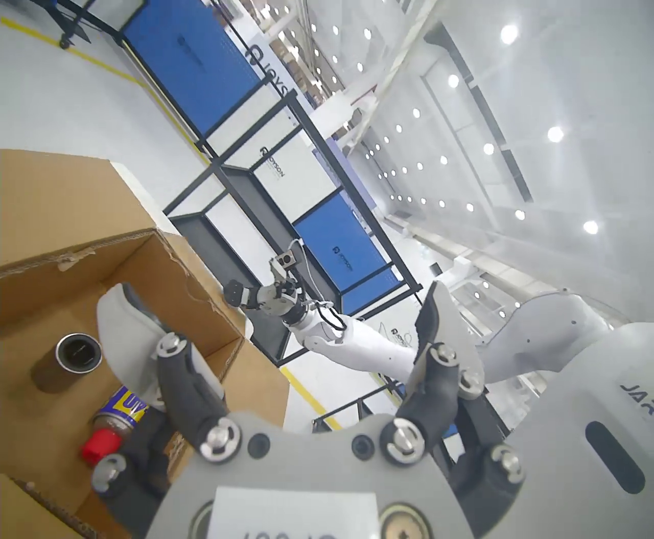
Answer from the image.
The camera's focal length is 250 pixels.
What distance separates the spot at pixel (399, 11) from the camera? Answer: 368.3 cm
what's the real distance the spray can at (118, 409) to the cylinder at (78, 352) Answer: 8.8 cm
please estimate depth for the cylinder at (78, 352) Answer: 29.1 cm
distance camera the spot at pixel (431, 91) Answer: 466.6 cm
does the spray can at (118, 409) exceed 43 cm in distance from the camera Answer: Nope
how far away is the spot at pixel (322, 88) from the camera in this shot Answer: 483.5 cm
